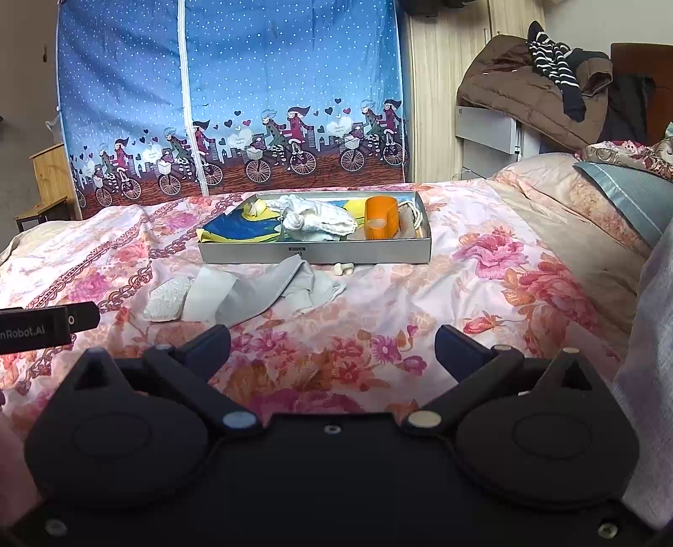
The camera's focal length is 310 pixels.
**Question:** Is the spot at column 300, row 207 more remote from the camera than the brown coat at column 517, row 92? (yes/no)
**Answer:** No

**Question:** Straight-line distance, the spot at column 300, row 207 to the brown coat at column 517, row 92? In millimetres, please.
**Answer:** 811 mm

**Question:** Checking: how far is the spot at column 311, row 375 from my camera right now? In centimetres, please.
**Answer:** 26.4 cm

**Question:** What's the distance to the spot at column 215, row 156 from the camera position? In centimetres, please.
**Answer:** 113.3 cm

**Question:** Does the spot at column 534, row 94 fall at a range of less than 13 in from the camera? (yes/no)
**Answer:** No

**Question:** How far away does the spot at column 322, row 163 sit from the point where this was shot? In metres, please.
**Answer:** 1.201 m

